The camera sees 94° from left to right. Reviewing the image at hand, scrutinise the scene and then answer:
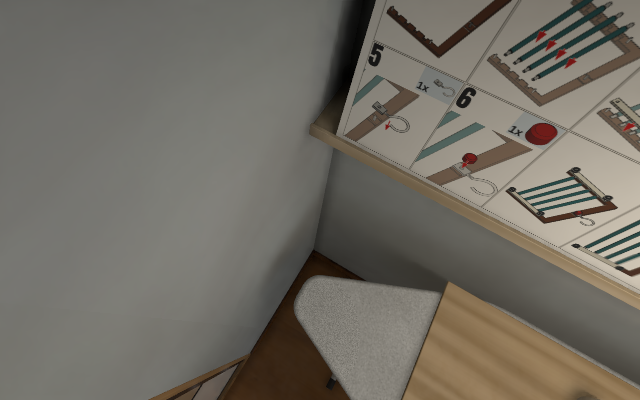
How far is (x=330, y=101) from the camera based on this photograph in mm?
448

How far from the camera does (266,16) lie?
0.695 feet

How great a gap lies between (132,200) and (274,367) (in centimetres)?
134.0

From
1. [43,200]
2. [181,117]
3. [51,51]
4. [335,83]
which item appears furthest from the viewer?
[335,83]

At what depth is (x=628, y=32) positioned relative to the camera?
215mm

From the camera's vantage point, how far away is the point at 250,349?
47.98 inches

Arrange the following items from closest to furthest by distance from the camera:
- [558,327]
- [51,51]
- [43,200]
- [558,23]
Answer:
[51,51], [43,200], [558,23], [558,327]

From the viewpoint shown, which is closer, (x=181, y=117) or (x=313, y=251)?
(x=181, y=117)

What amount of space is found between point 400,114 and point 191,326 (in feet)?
1.258

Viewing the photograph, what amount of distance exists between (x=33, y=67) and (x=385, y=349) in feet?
2.058

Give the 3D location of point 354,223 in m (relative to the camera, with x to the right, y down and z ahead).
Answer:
(0.107, 0.073, 0.936)

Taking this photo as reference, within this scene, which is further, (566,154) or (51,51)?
(566,154)

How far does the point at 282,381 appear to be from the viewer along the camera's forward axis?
1.290 meters

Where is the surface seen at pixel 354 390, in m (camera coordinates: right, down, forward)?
(0.063, 0.349, 0.554)

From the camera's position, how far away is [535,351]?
0.595m

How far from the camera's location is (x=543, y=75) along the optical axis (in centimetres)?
25.6

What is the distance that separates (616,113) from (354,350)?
1.709 ft

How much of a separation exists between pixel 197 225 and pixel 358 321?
0.435m

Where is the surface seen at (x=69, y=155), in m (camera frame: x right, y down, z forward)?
(-0.112, -0.020, 0.135)

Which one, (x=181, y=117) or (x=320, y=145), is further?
(x=320, y=145)

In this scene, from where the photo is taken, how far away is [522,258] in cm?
62.1

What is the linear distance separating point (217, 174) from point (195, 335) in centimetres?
30.3

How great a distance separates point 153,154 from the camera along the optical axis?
0.595ft
